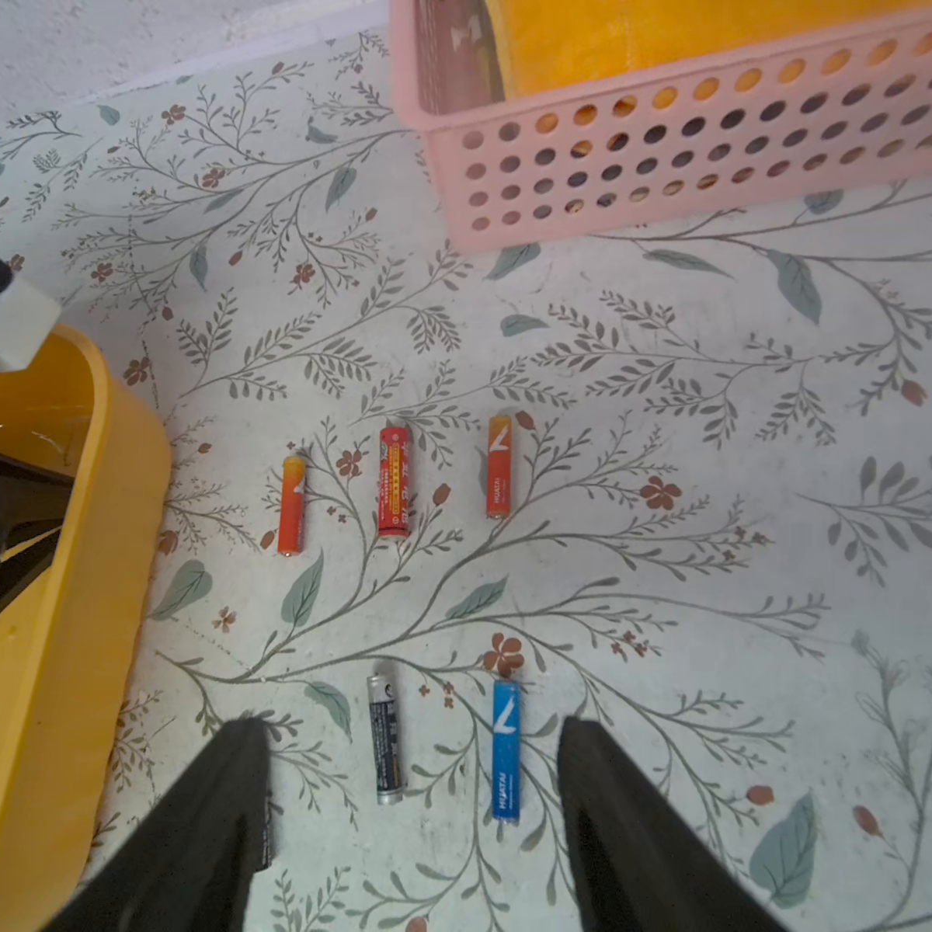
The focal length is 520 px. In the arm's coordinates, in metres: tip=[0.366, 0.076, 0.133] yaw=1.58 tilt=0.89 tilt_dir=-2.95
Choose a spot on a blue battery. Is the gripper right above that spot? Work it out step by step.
Blue battery: at (506, 693)
Spot straight below the gripper: (477, 724)
Error right in the image: about 0.012 m
Error up in the image: about 0.011 m
Image right, in the arm's axes = (cos(yaw), sin(yaw)) = (cos(1.58), sin(1.58)) = (-0.009, 1.000)
Image up, in the arm's axes = (-sin(yaw), cos(yaw)) = (-1.000, -0.009)
Move = error right * image right + error up * image up = 0.012 * (-0.009, 1.000) + 0.011 * (-1.000, -0.009) = (-0.011, 0.012) m
Goal = tip + move = (0.366, 0.076) + (-0.011, 0.012) = (0.355, 0.088) m
Length of the move = sqrt((-0.011)^2 + 0.012^2) = 0.016 m
Lined up (within 0.02 m)? 0.016 < 0.02, so yes
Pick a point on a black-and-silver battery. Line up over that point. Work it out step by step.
Black-and-silver battery: at (382, 693)
Spot straight below the gripper: (477, 724)
Error right in the image: about -0.037 m
Error up in the image: about 0.010 m
Image right, in the arm's axes = (cos(yaw), sin(yaw)) = (cos(1.58), sin(1.58)) = (-0.009, 1.000)
Image up, in the arm's axes = (-sin(yaw), cos(yaw)) = (-1.000, -0.009)
Move = error right * image right + error up * image up = -0.037 * (-0.009, 1.000) + 0.010 * (-1.000, -0.009) = (-0.010, -0.037) m
Goal = tip + move = (0.366, 0.076) + (-0.010, -0.037) = (0.356, 0.039) m
Length of the move = sqrt((-0.010)^2 + (-0.037)^2) = 0.038 m
Lined up before the move (within 0.02 m)? 0.038 >= 0.02, so no
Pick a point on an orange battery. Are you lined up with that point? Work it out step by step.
Orange battery: at (294, 471)
Spot straight below the gripper: (477, 724)
Error right in the image: about -0.082 m
Error up in the image: about 0.102 m
Image right, in the arm's axes = (cos(yaw), sin(yaw)) = (cos(1.58), sin(1.58)) = (-0.009, 1.000)
Image up, in the arm's axes = (-sin(yaw), cos(yaw)) = (-1.000, -0.009)
Move = error right * image right + error up * image up = -0.082 * (-0.009, 1.000) + 0.102 * (-1.000, -0.009) = (-0.101, -0.083) m
Goal = tip + move = (0.366, 0.076) + (-0.101, -0.083) = (0.265, -0.007) m
Length of the move = sqrt((-0.101)^2 + (-0.083)^2) = 0.131 m
Lined up (within 0.02 m)? 0.131 >= 0.02, so no
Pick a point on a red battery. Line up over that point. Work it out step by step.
Red battery: at (393, 438)
Spot straight below the gripper: (477, 724)
Error right in the image: about -0.033 m
Error up in the image: about 0.111 m
Image right, in the arm's axes = (cos(yaw), sin(yaw)) = (cos(1.58), sin(1.58)) = (-0.009, 1.000)
Image up, in the arm's axes = (-sin(yaw), cos(yaw)) = (-1.000, -0.009)
Move = error right * image right + error up * image up = -0.033 * (-0.009, 1.000) + 0.111 * (-1.000, -0.009) = (-0.111, -0.034) m
Goal = tip + move = (0.366, 0.076) + (-0.111, -0.034) = (0.255, 0.042) m
Length of the move = sqrt((-0.111)^2 + (-0.034)^2) = 0.116 m
Lined up before the move (within 0.02 m)? 0.116 >= 0.02, so no
